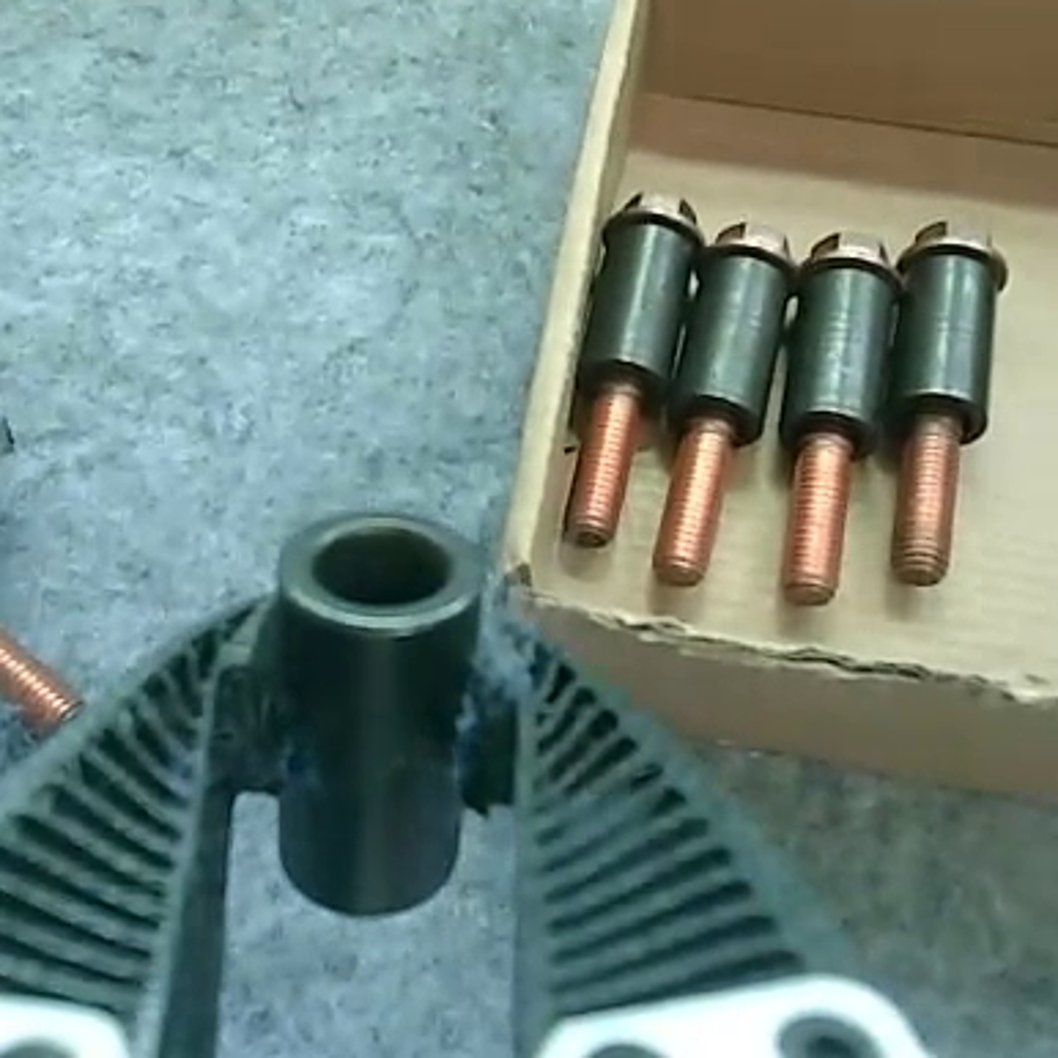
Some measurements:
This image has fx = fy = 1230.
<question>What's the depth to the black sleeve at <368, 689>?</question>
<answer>4 inches</answer>
